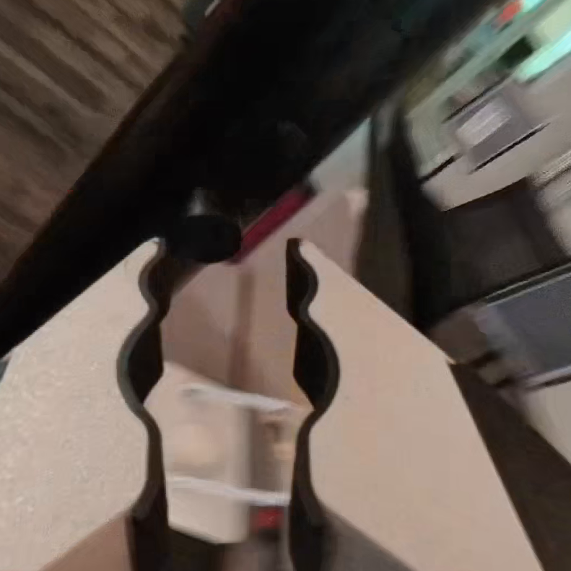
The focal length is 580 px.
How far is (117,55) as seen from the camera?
2702 mm

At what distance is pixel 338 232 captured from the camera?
5.048 ft

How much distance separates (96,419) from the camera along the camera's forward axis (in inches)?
3.13

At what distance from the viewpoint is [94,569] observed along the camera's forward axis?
6.5 centimetres

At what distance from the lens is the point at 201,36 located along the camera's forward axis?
145 millimetres

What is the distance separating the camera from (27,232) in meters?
1.73
